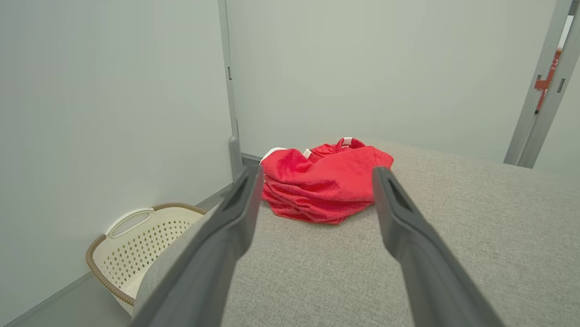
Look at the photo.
[request] I want to know how far the surface at (30, 11) is from the camera. Give it in centimetres.
[reply] 44.8
[request] Give the depth of the surface at (317, 286) relative to the camera. Give it in centimetres.
[reply] 27.4
[request] Distance of the surface at (569, 248) from the lens? Give it in centimetres.
[reply] 28.1
[request] Quick sanity check: the surface at (176, 81) more than 200 centimeters out from the camera? True or false?
[reply] False
[request] The surface at (41, 49) — depth? Give it in centimetres.
[reply] 47.7
[request] Work out whether the surface at (427, 295) or the surface at (317, 200) is the more distant one.
[reply] surface at (317, 200)
[request] Give the 3D distance separating the surface at (569, 248) and the surface at (317, 200). Give it in centimetres.
[reply] 29.5
[request] Say how far the surface at (317, 286) is from the surface at (30, 11). Give it in centimetres.
[reply] 61.6
